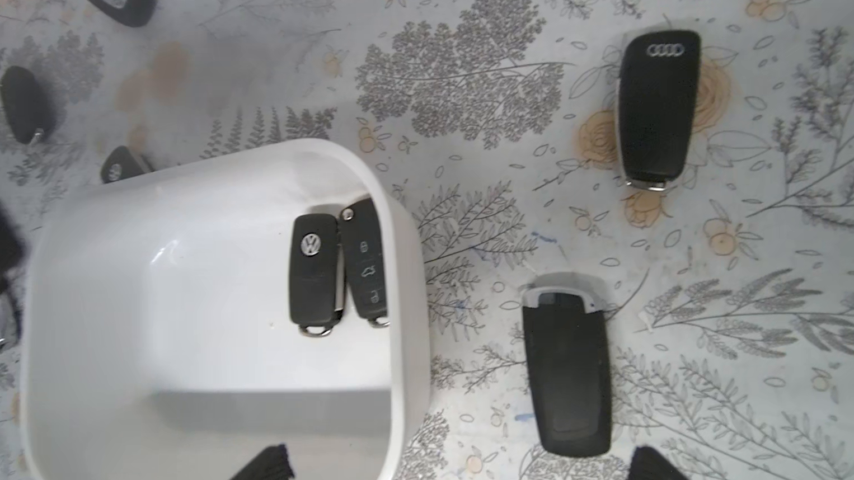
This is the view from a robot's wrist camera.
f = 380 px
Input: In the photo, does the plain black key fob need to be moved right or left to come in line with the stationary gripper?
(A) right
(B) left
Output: (B) left
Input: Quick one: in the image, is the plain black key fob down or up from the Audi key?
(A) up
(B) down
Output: (B) down
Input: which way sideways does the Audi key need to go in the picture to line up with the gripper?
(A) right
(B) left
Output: (B) left
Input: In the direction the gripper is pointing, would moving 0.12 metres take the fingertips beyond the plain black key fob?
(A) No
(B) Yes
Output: (B) Yes
